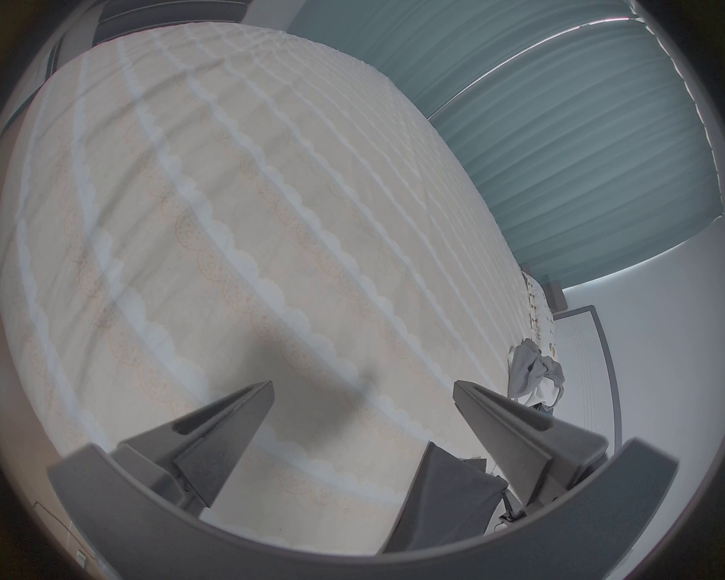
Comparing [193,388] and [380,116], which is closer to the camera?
[193,388]

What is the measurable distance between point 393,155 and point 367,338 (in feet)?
1.129

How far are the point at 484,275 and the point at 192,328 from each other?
1.832 feet

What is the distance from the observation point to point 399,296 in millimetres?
220

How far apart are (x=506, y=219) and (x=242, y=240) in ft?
5.450

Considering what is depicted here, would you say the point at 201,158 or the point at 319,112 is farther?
the point at 319,112

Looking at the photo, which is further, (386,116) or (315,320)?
(386,116)

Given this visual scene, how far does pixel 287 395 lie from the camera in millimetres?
121

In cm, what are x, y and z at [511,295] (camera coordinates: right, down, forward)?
(58.0, 2.1, 64.7)

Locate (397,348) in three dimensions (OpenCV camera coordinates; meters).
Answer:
(0.037, 0.061, 0.197)

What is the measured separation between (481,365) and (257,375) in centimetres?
36.1

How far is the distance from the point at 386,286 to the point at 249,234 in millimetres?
141

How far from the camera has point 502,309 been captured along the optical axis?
19.72 inches

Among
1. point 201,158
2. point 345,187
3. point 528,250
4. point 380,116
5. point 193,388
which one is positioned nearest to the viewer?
point 193,388

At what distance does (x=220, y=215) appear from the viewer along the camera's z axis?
12.3 cm

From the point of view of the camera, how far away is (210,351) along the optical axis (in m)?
0.100

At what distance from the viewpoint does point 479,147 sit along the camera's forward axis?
39.67 inches

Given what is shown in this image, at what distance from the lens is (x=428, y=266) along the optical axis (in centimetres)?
27.9

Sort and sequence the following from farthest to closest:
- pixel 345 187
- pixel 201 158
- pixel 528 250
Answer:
pixel 528 250 → pixel 345 187 → pixel 201 158

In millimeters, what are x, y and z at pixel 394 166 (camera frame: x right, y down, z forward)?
(59, -222, 315)

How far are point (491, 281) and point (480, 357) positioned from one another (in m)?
0.264

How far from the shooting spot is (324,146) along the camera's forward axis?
21.6 cm

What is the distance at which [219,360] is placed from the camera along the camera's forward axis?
0.102m
